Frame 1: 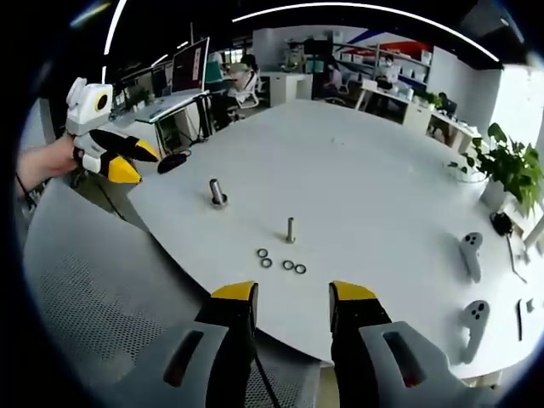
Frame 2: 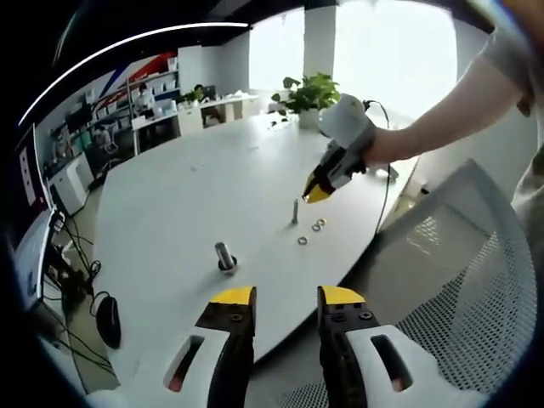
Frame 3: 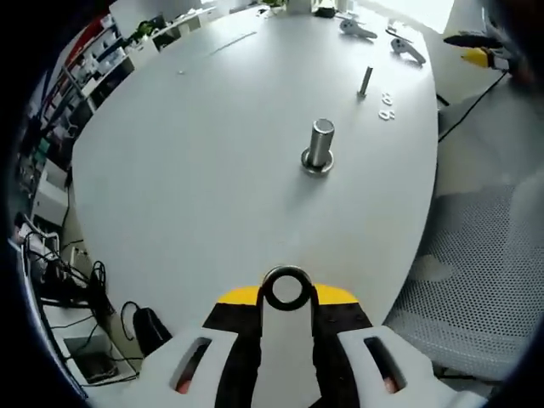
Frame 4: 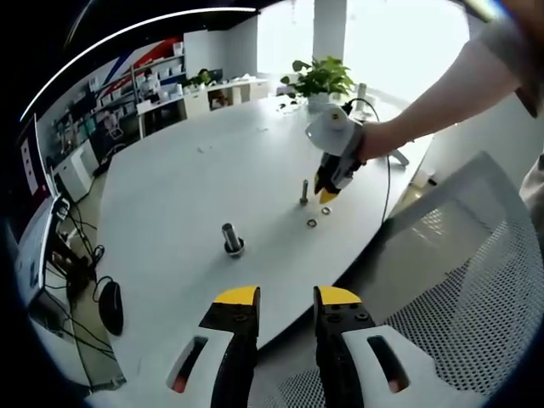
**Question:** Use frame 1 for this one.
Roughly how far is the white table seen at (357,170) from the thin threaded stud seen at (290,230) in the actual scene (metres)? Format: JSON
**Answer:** {"value_m": 0.298}

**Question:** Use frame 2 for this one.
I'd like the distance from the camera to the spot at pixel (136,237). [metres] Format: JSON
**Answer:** {"value_m": 0.335}

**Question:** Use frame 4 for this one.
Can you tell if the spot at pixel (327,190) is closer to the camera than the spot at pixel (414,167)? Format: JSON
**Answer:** {"value": true}

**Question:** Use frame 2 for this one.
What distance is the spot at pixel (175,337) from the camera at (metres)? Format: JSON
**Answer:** {"value_m": 0.186}

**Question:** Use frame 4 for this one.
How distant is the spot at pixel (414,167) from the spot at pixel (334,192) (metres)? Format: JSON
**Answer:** {"value_m": 0.455}

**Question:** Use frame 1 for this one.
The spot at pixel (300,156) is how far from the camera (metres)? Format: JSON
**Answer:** {"value_m": 0.513}

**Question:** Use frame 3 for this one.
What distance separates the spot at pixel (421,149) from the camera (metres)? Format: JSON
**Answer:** {"value_m": 0.202}

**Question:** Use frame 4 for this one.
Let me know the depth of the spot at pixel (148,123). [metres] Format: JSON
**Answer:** {"value_m": 2.952}

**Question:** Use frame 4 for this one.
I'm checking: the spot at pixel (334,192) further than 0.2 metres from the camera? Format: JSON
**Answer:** {"value": true}

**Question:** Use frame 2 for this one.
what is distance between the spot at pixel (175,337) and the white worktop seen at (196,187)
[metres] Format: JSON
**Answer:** {"value_m": 0.423}

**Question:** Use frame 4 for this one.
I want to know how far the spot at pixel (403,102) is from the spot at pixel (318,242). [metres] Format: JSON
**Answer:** {"value_m": 2.496}

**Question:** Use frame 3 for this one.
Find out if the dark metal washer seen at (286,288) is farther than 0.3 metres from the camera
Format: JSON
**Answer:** {"value": false}

